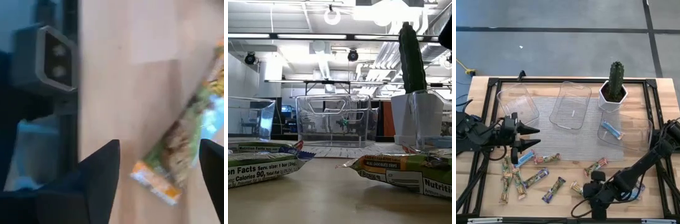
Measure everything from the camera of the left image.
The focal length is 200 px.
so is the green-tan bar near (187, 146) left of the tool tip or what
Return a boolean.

false

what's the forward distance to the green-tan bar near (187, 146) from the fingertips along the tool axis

3.9 centimetres

